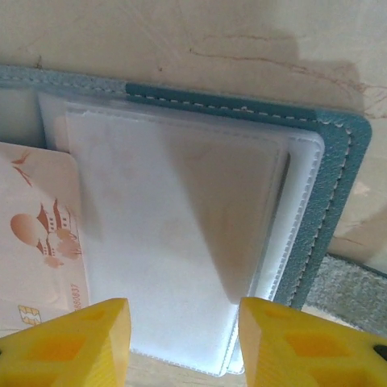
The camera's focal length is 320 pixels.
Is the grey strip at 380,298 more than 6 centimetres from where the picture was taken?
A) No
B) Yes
B
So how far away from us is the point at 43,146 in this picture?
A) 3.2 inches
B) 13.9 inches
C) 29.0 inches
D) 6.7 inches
A
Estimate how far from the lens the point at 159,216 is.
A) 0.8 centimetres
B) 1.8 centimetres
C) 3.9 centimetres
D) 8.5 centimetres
D
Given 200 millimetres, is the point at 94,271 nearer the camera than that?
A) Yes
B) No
A
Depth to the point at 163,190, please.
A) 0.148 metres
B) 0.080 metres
B
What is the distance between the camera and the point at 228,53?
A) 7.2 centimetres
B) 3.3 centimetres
A
